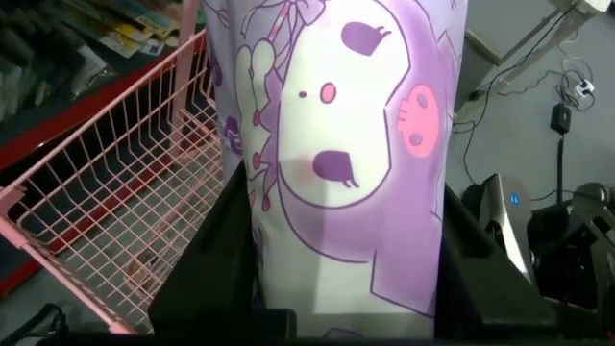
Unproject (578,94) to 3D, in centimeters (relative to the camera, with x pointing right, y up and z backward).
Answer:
(188.9, 54.4, -215.0)

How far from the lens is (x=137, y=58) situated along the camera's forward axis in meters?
0.809

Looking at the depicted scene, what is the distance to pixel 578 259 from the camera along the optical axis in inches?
42.61

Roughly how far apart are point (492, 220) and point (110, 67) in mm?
1377

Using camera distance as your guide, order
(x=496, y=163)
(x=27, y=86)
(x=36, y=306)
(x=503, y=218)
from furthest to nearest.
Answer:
(x=496, y=163) > (x=503, y=218) > (x=36, y=306) > (x=27, y=86)

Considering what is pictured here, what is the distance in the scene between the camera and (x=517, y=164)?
1.726 m

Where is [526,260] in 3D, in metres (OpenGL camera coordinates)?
(0.824, -0.315, -1.157)

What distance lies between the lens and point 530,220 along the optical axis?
1.276m

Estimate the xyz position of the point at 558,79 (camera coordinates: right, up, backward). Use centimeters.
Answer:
(177.3, 65.3, -216.7)

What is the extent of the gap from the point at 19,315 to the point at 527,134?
2.403 m

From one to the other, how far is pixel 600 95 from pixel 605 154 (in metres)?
0.531

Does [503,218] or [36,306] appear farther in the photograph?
[503,218]

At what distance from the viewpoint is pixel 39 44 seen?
713mm

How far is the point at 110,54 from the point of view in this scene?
78.4 cm

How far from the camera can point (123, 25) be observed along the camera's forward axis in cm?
81.0

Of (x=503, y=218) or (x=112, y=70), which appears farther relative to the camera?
(x=503, y=218)

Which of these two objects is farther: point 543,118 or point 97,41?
point 543,118

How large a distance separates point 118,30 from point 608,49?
3423mm

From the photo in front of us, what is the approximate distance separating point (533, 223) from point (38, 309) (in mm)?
1731

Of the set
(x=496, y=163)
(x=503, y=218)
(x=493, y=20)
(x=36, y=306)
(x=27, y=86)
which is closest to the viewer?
(x=27, y=86)

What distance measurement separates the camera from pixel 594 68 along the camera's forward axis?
7.692 feet

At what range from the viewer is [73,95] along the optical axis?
0.731 m

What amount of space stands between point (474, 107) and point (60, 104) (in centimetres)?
181.7
